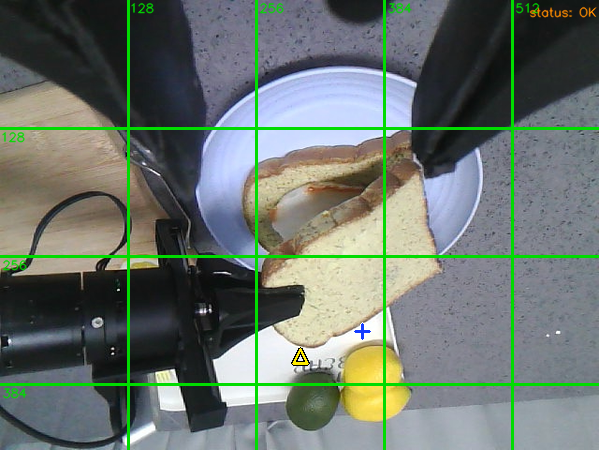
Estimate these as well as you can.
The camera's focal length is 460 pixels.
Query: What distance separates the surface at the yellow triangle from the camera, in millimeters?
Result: 599 mm
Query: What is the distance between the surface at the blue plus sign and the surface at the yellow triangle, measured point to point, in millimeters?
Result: 97 mm
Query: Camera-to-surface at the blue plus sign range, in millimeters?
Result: 551 mm
